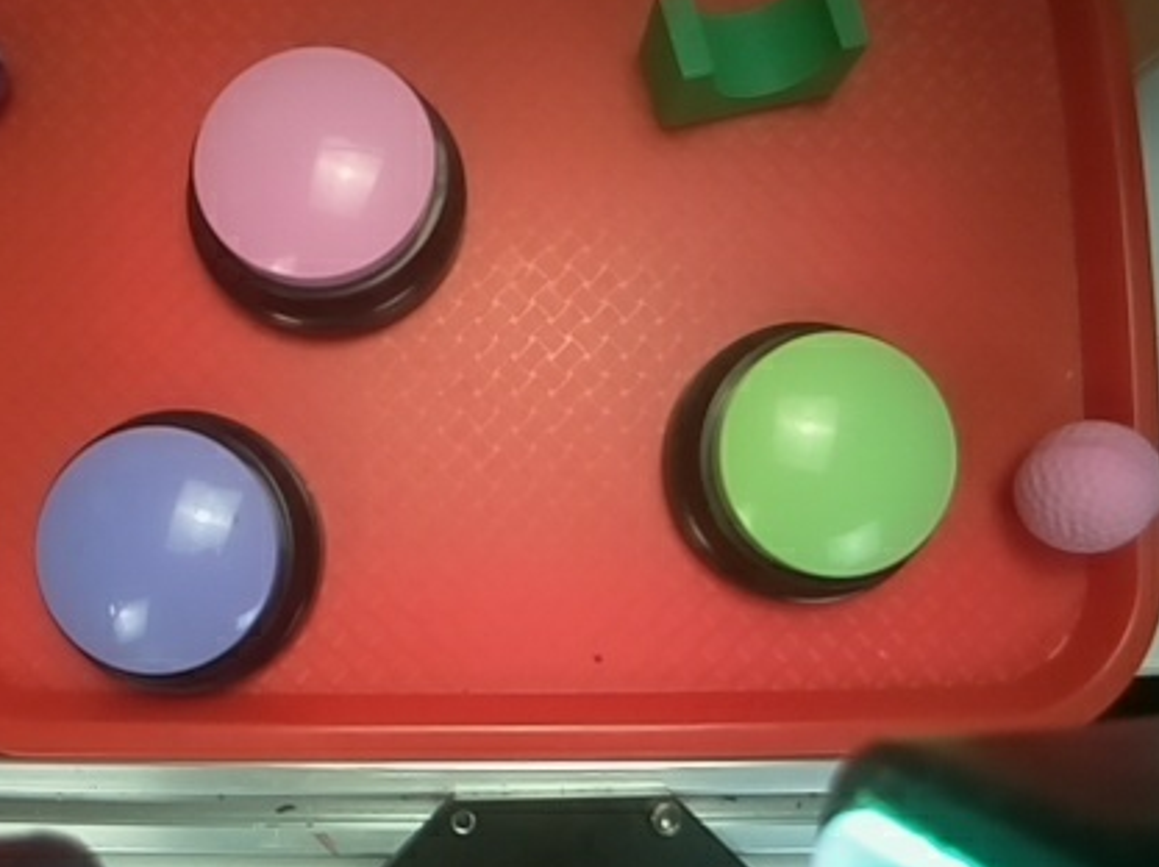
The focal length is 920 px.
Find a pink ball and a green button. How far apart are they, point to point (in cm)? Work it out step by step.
Pink ball: at (1088, 487), depth ≈ 26.4 cm
Green button: at (835, 451), depth ≈ 26.6 cm
Gap across the image ≈ 7.8 cm
Depth gap = 26.6 - 26.4 = 0.2 cm
Total distance = √(gap across the image² + depth gap²) = √(7.8² + 0.2²) = 7.8 cm
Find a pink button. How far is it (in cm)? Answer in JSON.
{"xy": [318, 170], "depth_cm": 26.5}
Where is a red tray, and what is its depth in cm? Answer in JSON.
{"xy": [532, 671], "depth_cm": 29.8}
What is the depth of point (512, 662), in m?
0.298
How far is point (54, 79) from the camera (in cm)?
30.4
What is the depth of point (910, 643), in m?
0.299
